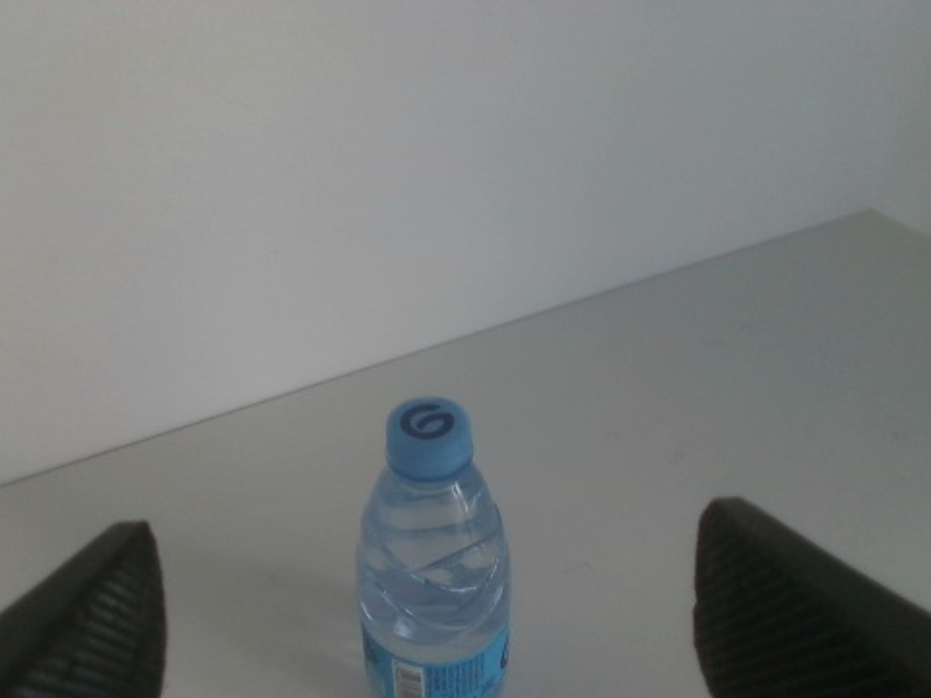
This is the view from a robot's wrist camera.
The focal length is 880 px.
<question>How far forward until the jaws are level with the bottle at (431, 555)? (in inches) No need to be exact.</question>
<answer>Still 7 inches.</answer>
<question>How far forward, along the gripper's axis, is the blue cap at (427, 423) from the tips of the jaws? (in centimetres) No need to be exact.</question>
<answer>Around 19 centimetres to go.</answer>
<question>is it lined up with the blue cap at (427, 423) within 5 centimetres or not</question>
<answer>No</answer>
